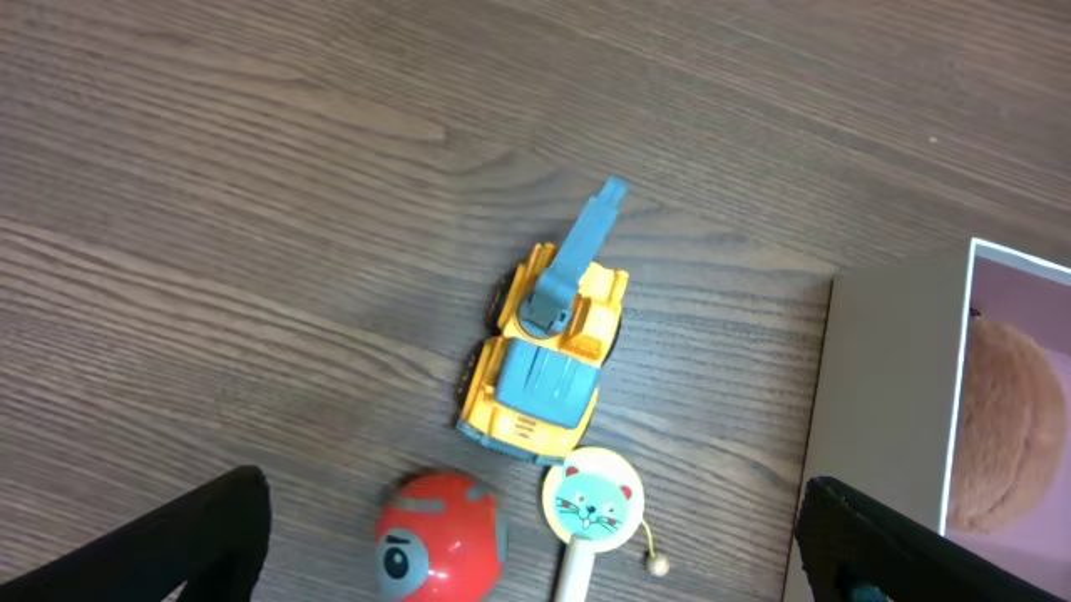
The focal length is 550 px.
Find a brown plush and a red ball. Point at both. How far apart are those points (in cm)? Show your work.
Brown plush: at (1009, 445), depth ≈ 23.7 cm
Red ball: at (440, 529), depth ≈ 22.0 cm
Offset in the image plane ≈ 24.9 cm
Depth offset = 23.7 − 22.0 = 1.7 cm
Distance = √(offset in the image plane² + depth offset²) = √(24.9² + 1.7²) = 25.0 cm
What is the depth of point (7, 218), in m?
0.267
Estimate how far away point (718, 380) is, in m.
0.308
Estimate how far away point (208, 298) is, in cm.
27.4
